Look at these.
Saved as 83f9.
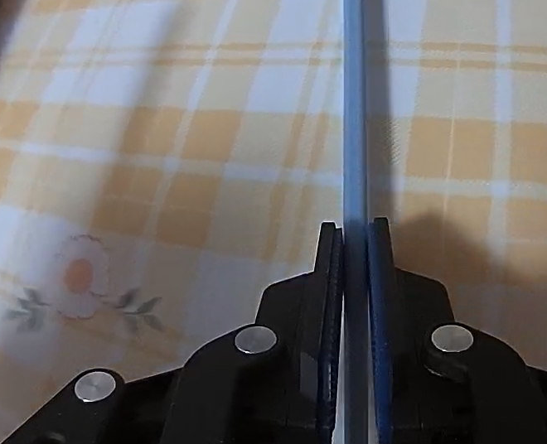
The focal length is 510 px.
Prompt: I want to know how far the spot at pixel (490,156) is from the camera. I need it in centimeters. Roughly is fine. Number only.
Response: 14

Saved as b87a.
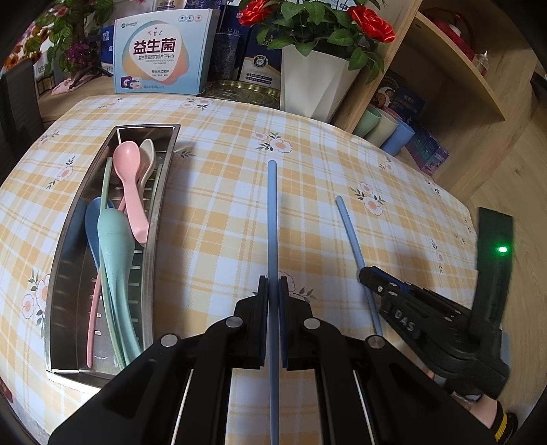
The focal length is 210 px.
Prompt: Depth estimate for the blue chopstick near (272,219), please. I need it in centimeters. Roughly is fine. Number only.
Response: 16

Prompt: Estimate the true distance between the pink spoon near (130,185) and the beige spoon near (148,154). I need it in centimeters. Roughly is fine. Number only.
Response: 7

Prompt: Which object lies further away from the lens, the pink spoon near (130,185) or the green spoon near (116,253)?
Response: pink spoon

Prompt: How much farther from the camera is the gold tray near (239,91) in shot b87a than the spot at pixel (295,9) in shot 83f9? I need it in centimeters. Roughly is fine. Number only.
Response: 32

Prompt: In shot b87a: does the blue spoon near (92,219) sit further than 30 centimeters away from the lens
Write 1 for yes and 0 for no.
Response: 0

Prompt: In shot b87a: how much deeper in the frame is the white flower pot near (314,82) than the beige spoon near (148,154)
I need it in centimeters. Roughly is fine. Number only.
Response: 12

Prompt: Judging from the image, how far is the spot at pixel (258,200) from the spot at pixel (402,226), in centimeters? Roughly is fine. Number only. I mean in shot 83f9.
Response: 4

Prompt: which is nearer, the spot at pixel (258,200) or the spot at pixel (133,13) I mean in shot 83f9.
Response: spot at pixel (258,200)

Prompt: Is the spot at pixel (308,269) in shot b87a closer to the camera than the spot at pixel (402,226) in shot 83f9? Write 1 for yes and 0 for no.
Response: 0

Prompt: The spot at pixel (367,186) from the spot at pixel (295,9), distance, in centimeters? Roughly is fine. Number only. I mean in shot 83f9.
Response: 8

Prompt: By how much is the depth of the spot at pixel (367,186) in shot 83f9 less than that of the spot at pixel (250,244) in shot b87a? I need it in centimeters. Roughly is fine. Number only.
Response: 7

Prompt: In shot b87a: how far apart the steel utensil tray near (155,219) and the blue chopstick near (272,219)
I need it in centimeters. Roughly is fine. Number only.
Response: 9

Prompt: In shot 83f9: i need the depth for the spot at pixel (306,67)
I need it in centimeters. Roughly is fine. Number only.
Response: 17

